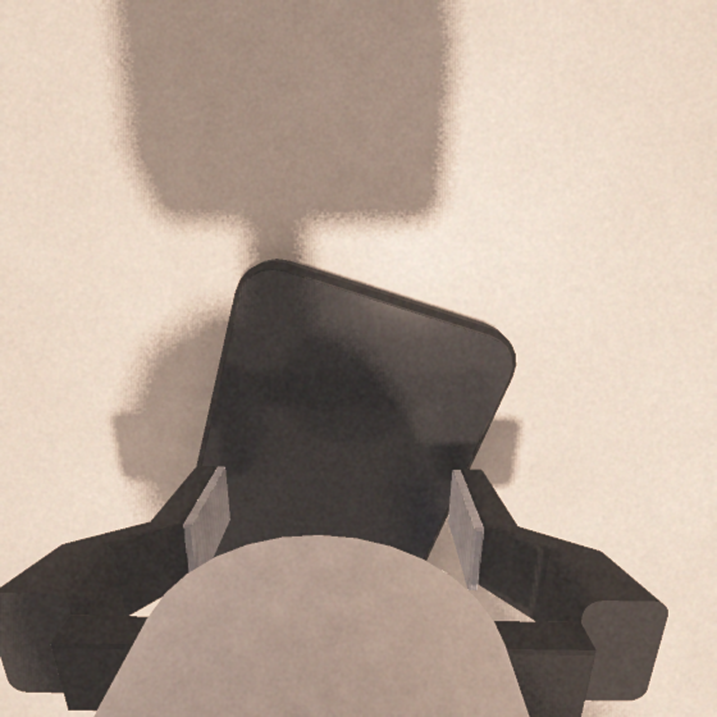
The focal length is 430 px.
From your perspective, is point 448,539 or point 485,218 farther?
point 448,539

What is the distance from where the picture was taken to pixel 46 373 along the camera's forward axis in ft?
0.421

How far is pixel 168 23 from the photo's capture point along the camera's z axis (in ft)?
0.325

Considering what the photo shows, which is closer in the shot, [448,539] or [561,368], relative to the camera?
[561,368]

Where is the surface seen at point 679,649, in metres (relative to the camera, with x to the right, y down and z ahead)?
(0.118, 0.107, 0.160)

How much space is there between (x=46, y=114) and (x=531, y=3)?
116 mm

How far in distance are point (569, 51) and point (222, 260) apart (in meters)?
0.097

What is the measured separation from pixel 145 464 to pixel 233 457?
3.3 centimetres

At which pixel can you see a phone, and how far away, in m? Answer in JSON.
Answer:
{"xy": [346, 409], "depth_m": 0.121}

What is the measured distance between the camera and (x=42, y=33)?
0.100 meters

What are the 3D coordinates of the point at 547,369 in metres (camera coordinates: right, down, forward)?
(0.054, 0.003, 0.125)

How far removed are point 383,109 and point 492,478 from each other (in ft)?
0.358

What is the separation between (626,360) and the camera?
12.3 cm

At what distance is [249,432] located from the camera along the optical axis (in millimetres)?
124

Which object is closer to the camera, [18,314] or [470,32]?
[470,32]

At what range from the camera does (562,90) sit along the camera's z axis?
10.2 cm

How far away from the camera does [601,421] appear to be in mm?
130

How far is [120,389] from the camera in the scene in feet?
0.425
